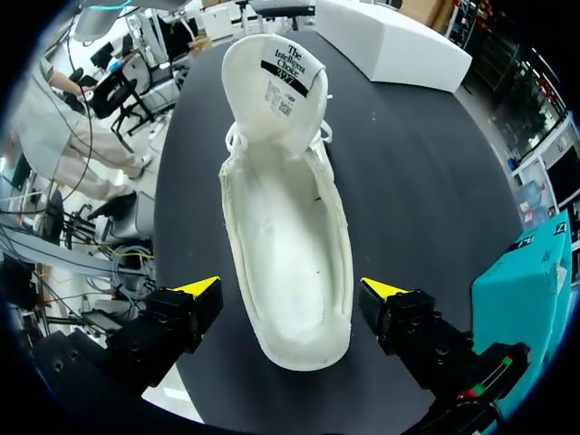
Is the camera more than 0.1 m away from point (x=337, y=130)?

Yes.

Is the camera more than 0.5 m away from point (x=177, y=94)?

Yes.

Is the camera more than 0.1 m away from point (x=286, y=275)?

Yes.

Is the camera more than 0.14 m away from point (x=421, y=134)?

Yes.

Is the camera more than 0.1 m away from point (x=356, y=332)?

Yes.

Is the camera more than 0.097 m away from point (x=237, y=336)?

Yes.

